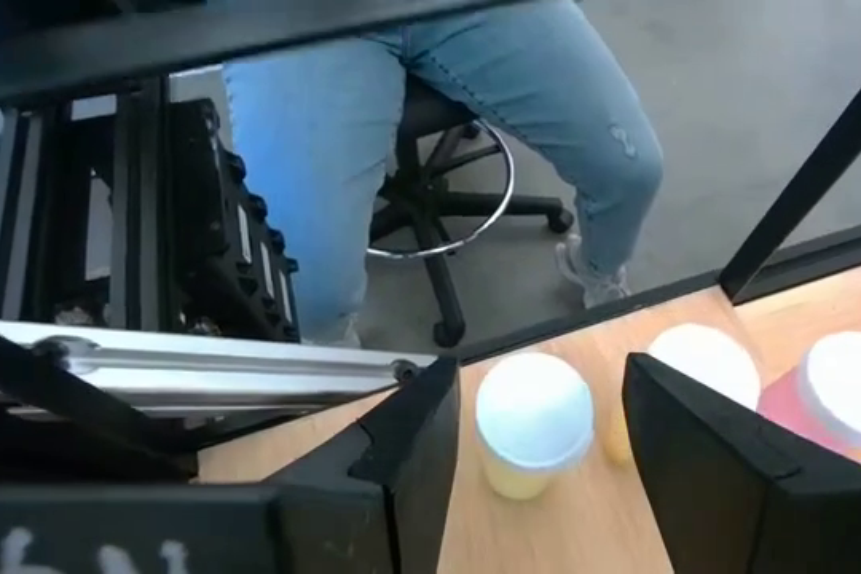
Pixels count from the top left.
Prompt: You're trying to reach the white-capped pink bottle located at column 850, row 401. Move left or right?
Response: Right.

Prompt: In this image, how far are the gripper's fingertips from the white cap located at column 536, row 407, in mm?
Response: 7mm.

